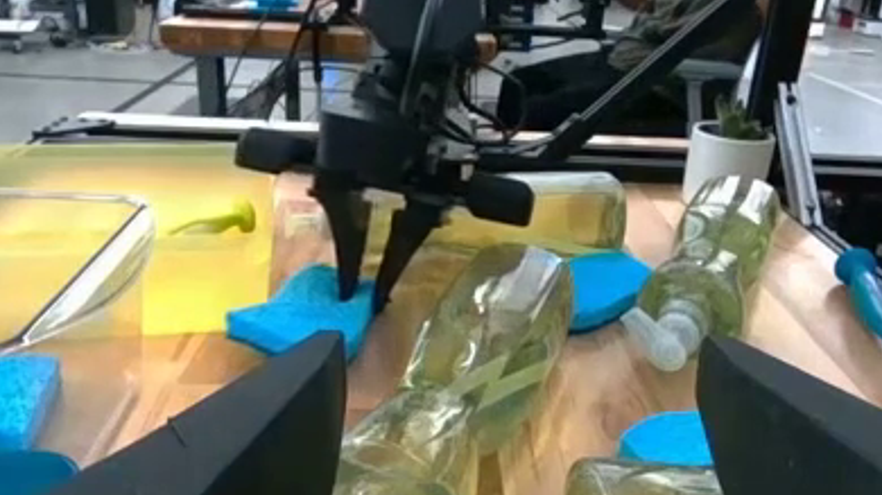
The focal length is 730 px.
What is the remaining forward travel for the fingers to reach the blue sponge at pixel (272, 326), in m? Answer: About 0.297m.
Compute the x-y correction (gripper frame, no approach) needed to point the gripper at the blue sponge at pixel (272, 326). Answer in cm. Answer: 12.9cm left; 13.9cm down.
